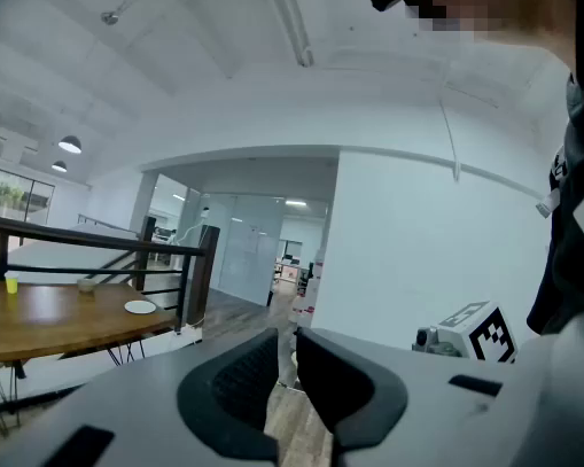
Of the two, pixel (x=193, y=220) and pixel (x=191, y=290), the farther is pixel (x=193, y=220).
Comparing pixel (x=390, y=205) and pixel (x=328, y=187), the smaller distance from the camera belongs to pixel (x=390, y=205).
Between pixel (x=412, y=234) and pixel (x=333, y=174), the one more in the foreground is pixel (x=412, y=234).
From the viewpoint of this photo, pixel (x=278, y=204) is 398 cm away.
